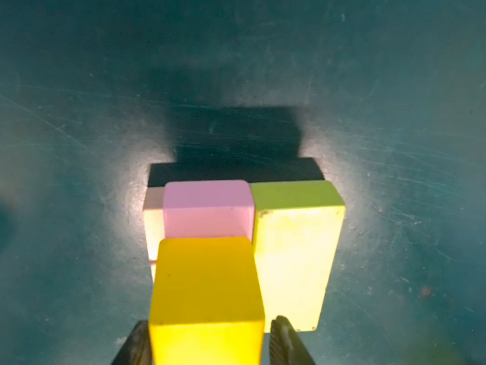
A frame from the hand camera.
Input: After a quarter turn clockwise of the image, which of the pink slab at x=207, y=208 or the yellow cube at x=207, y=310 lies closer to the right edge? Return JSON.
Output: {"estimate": "the pink slab"}
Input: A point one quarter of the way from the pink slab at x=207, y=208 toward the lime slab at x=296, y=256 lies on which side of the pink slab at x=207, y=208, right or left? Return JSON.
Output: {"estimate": "right"}
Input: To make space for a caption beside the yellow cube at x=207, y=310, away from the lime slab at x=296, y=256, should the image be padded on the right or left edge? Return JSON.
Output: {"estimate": "left"}
